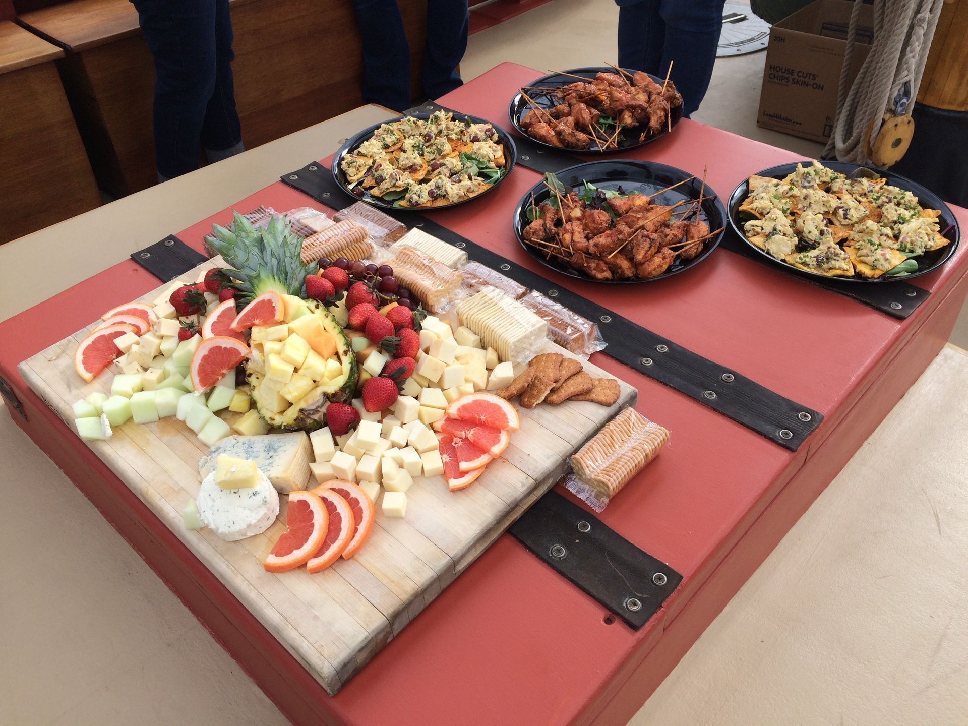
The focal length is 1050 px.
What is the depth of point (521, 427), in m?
1.22
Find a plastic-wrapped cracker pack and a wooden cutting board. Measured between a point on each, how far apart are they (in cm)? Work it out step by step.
Plastic-wrapped cracker pack: at (614, 457), depth: about 119.2 cm
Wooden cutting board: at (391, 548), depth: about 110.5 cm
Gap across the image: about 25.9 cm
Depth gap = 119.2 - 110.5 = 8.7 cm
Straight-line distance = sqrt(gap across the image^2 + depth gap^2) = sqrt(25.9^2 + 8.7^2) = 27.3 cm
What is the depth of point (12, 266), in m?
1.74
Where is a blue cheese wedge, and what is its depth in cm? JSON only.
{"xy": [267, 457], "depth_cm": 116.3}
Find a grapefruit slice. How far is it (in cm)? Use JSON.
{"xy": [299, 532], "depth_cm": 110.5}
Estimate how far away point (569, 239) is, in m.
1.50
